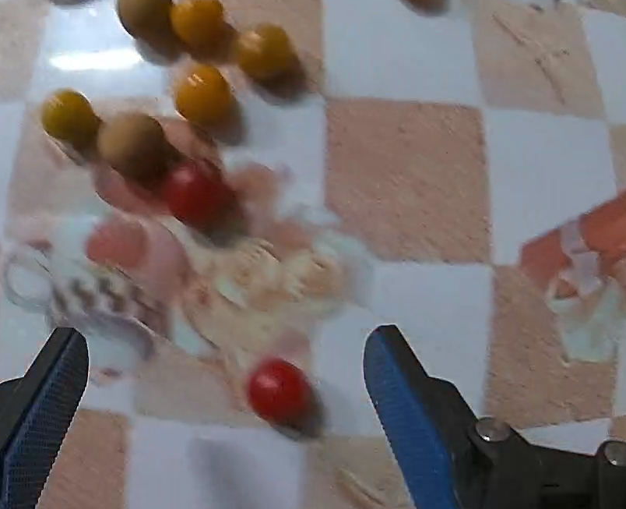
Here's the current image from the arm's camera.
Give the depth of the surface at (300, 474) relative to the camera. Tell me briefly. Its depth is about 6.4 inches.
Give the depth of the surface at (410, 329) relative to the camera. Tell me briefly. Its depth is about 6.7 inches.
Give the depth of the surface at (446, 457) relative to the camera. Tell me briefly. Its depth is about 3.0 inches.
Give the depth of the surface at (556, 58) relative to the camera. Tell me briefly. Its depth is about 7.3 inches.
